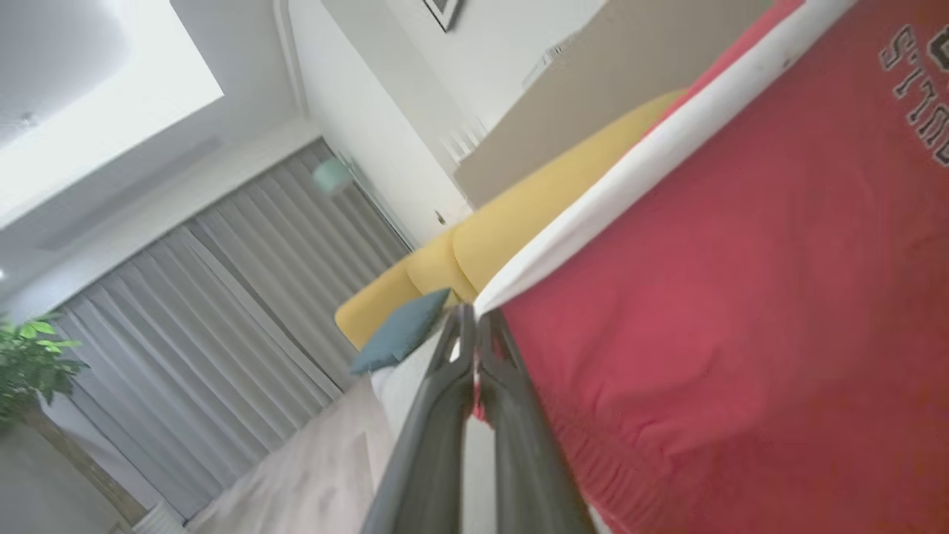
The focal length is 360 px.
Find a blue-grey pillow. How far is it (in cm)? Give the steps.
Position in the image: (400, 334)
Edge pixels: (369, 371), (438, 290)
Span in pixels = √((438 − 369)² + (371 − 290)²) = 106 px
Physical span ≈ 50.6 cm
Depth = focal length × physical span / span in pixels = 360 × 50.6 / 106 = 171.8 cm
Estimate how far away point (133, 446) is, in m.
2.927
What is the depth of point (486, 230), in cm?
121.8
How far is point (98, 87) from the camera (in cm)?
183.3
